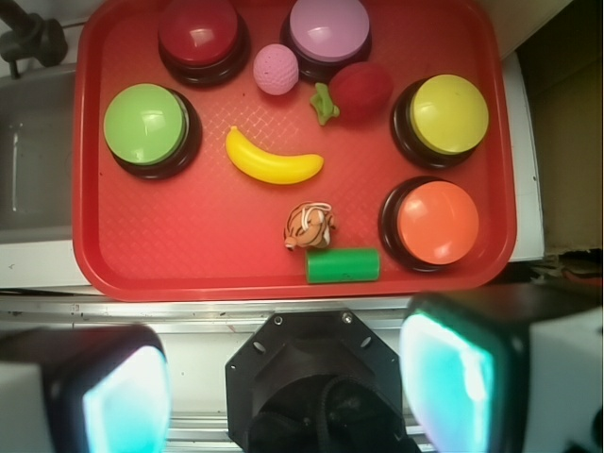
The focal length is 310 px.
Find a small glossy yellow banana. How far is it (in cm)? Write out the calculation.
Location: (274, 159)
Edges: (226, 146), (313, 176)
Apparent size = √((313 − 226)² + (176 − 146)²) = 92 px
True size ≈ 8.2 cm
Distance = focal length × true size ÷ apparent size = 310 × 8.2 ÷ 92 = 27.6 cm
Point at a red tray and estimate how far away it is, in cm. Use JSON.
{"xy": [189, 244], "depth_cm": 28.8}
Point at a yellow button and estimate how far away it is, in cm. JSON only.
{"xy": [448, 115], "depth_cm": 26.2}
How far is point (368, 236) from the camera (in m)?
0.291
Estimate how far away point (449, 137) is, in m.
0.262
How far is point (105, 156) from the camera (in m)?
0.289
